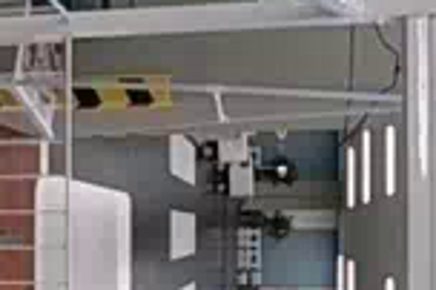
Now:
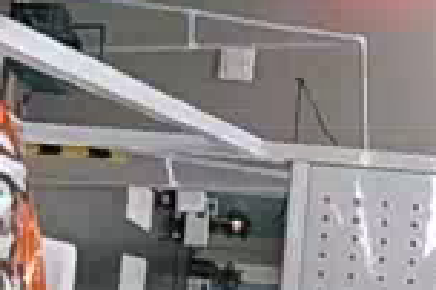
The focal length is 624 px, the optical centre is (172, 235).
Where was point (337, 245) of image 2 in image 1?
out of view
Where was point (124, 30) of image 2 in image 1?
out of view
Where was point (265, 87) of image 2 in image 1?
hidden
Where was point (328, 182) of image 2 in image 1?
out of view
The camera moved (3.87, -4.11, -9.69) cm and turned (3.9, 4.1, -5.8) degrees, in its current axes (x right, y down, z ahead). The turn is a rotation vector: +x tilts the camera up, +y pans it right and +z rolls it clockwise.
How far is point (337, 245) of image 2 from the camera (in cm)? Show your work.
Same point in image 1: out of view, so can't triangulate
Estimated depth ≈ 53.8 cm
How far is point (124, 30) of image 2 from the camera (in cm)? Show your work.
Same point in image 1: out of view, so can't triangulate
Estimated depth ≈ 222.8 cm
